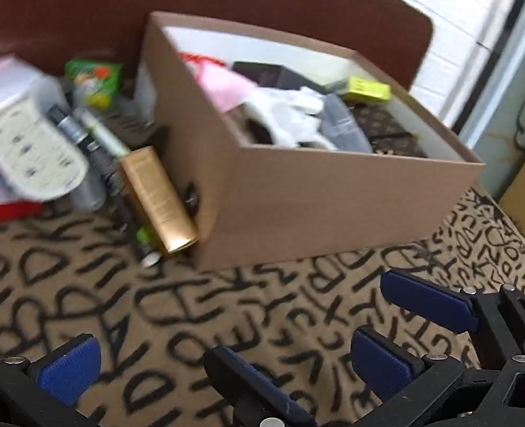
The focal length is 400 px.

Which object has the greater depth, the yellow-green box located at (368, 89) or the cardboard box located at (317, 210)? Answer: The yellow-green box
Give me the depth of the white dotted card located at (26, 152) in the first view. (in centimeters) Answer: 27.0 cm
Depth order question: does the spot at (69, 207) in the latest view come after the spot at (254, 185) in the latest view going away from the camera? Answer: Yes
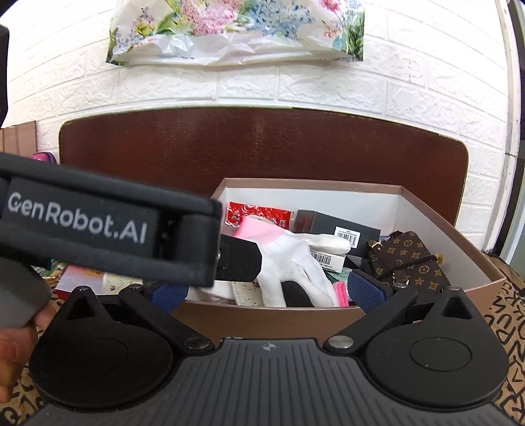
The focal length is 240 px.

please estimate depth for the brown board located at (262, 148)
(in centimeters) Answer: 37.7 cm
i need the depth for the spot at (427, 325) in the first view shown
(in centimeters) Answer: 33.7 cm
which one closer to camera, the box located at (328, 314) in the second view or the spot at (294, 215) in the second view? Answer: The box located at (328, 314) in the second view
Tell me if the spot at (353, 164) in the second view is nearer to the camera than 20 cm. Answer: No
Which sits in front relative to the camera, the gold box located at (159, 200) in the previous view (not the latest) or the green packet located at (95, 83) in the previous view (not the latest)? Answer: The gold box
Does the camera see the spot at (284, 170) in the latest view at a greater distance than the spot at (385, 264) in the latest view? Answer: Yes
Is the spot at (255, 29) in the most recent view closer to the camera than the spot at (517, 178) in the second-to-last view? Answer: Yes
